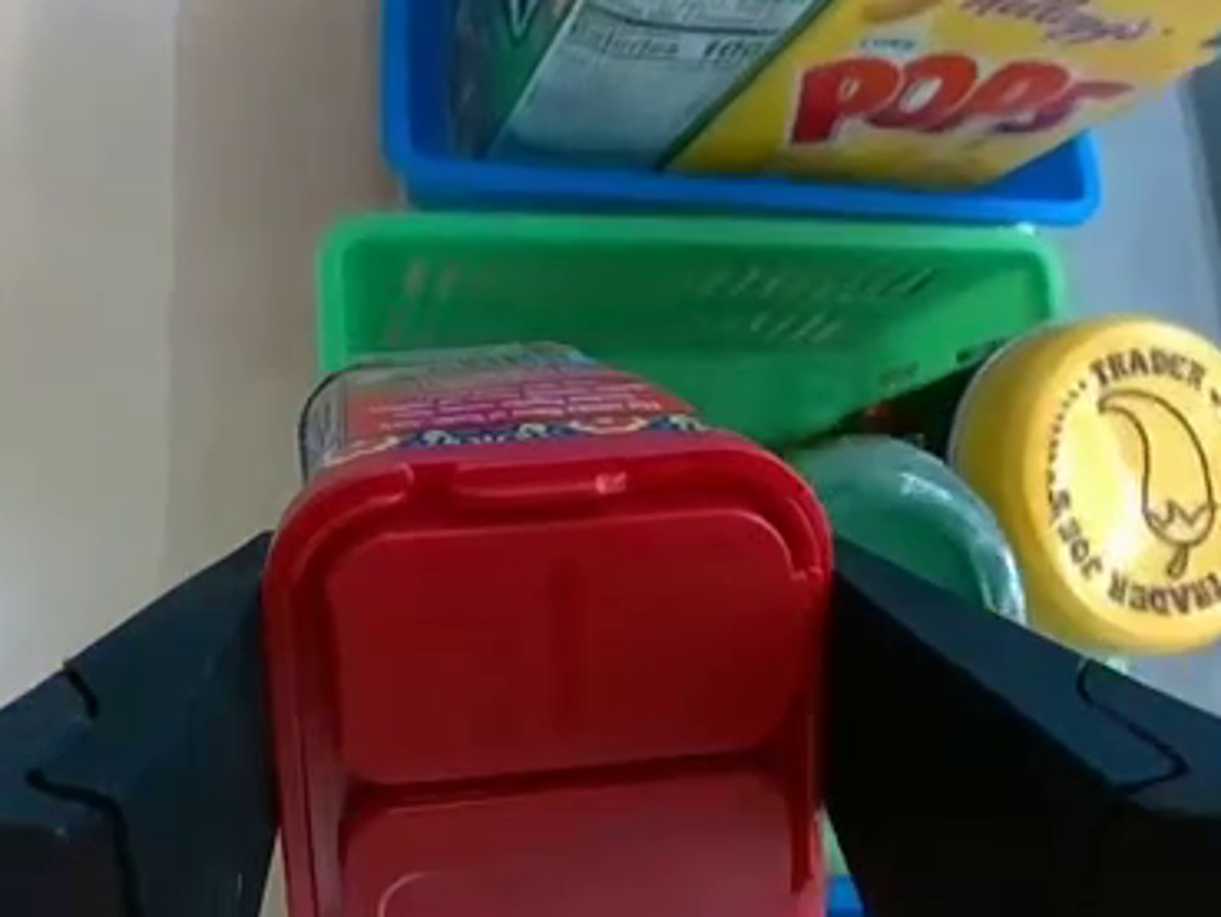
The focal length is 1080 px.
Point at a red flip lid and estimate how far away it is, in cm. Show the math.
Pixel: (547, 653)
Edge pixels: (276, 718), (812, 718)
Size in the image = 812 - 276 = 536 px
Physical size ≈ 4.3 cm
Depth = focal length * physical size / size in the image = 1080 * 4.3 / 536 = 8.7 cm
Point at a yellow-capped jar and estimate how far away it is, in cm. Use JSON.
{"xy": [1116, 481], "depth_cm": 15.0}
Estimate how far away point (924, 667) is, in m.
0.077
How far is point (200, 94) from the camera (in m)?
0.248
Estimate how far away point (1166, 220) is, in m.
1.399
